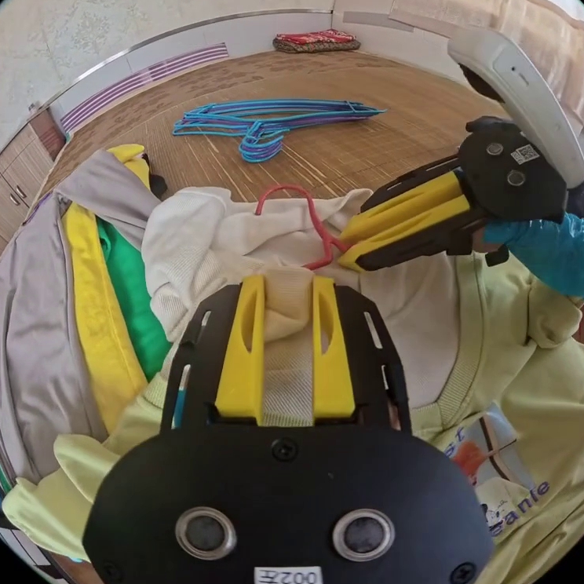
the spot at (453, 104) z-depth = 18.9 inches
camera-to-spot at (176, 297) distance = 6.1 inches
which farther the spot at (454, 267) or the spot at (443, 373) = the spot at (454, 267)
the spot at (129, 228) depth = 7.7 inches
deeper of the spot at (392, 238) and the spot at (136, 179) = the spot at (136, 179)
